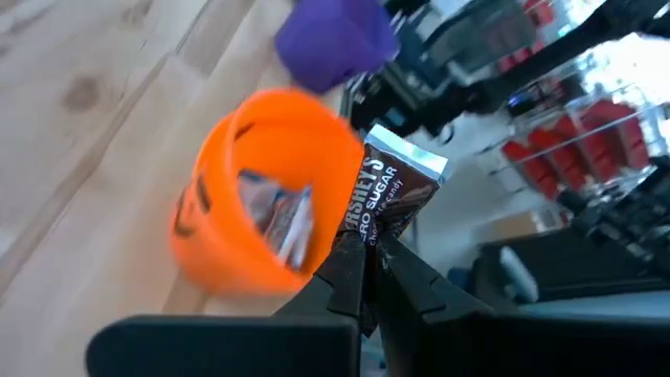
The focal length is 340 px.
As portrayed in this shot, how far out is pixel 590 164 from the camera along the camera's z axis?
4.068m

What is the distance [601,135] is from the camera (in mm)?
3875

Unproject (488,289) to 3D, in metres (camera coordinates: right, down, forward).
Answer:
(0.604, 0.392, 1.347)

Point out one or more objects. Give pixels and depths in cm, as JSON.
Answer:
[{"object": "dark brown wrapped candy bar", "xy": [386, 194], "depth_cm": 10.7}]

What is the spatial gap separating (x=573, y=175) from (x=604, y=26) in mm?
4513

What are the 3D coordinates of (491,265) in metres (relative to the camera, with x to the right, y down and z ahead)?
(0.668, 0.320, 1.461)

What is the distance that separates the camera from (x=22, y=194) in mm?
205

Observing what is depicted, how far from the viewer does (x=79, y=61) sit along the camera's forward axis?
26.1 centimetres

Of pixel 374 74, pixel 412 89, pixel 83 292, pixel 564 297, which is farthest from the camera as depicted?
pixel 564 297

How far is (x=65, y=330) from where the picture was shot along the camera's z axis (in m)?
0.196

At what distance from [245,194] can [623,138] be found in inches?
192.75

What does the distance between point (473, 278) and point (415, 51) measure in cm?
155.3

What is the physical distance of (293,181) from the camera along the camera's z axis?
31.6 centimetres

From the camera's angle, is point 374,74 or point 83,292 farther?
point 374,74

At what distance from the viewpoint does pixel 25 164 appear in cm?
21.2

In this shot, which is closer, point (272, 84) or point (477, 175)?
point (272, 84)

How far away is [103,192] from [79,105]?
0.070m

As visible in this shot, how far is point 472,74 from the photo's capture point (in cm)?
218.8
